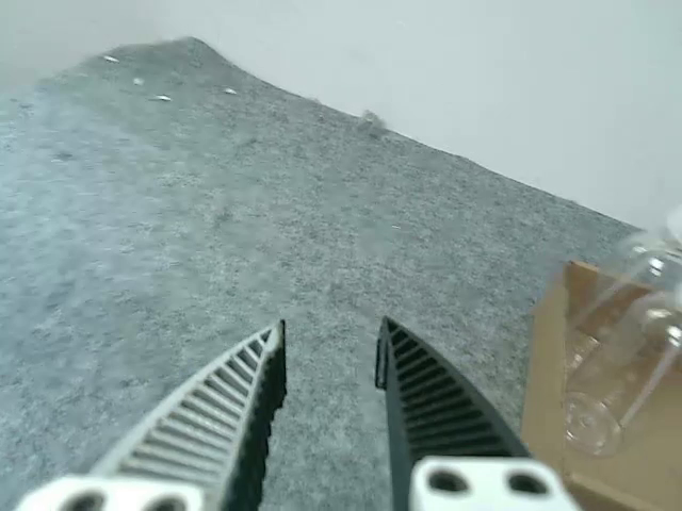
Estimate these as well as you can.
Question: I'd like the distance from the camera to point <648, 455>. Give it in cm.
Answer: 25.0

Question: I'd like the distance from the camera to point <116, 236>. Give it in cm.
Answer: 28.5

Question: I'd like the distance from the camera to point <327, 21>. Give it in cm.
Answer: 49.5

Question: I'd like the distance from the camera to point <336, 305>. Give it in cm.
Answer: 27.3

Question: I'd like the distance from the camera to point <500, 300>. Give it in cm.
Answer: 29.1

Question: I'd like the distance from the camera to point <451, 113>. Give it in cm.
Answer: 49.2

